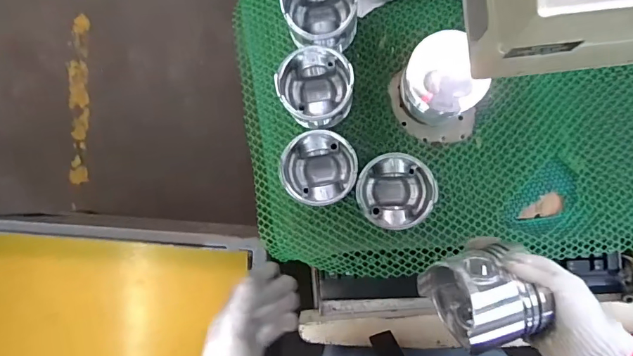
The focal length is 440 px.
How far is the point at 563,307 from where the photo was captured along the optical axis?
1.232ft

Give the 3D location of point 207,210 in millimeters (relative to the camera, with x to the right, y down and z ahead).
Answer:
(-382, 115, 1539)

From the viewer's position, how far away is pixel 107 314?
102.5 cm

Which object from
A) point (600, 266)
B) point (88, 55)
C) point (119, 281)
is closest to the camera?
point (600, 266)

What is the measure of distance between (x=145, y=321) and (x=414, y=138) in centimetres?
82.7

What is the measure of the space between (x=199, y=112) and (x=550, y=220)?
1.235 metres

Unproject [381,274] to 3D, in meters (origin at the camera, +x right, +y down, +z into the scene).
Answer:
(0.088, 0.130, 0.594)

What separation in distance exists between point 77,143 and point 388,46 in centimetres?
117.4

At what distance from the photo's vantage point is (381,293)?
0.663 m

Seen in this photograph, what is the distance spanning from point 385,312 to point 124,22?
1290 millimetres

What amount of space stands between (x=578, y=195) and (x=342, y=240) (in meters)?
0.314

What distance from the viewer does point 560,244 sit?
0.577 meters

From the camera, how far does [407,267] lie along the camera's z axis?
58.5 cm

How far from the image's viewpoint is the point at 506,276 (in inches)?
15.53

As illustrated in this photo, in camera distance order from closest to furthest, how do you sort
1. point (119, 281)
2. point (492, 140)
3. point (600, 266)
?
point (492, 140) < point (600, 266) < point (119, 281)

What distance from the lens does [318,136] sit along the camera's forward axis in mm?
521

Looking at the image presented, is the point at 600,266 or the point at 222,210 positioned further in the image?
the point at 222,210

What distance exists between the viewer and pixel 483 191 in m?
0.573

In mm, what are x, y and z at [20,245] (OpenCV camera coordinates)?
(-626, 142, 929)

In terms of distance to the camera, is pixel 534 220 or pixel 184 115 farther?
pixel 184 115

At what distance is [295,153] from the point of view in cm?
55.4

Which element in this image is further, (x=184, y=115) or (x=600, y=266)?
(x=184, y=115)

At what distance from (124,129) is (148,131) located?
0.077 meters
